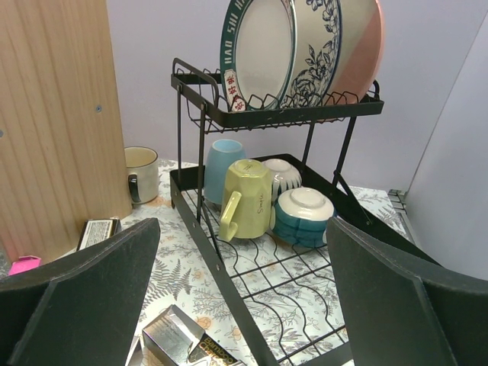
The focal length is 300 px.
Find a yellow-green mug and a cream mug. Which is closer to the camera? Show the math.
Yellow-green mug: at (246, 205), depth: about 45.4 cm
Cream mug: at (141, 159), depth: about 58.8 cm
Depths: 45.4 < 58.8
Closer to the camera: yellow-green mug
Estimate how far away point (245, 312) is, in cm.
32.6
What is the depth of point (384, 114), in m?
0.636
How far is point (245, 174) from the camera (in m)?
0.445
